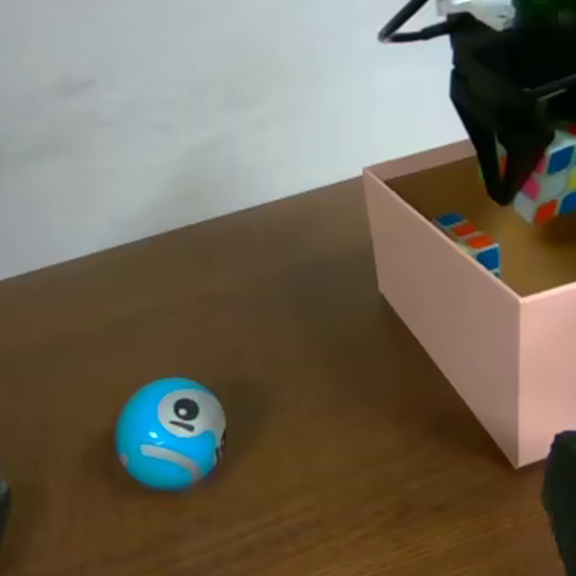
Sideways distance, fingertips to the multicoloured checkered block near (568, 182)? Roughly is fine.
172 mm right
Which way is the blue ball, left or right of the gripper jaws?
left
Still short of the multicoloured checkered block near (568, 182) after the jaws advance 100 mm straight ahead?
yes
How far should I advance the hand so its fingertips are level with the blue ball? Roughly is fine.
about 153 mm
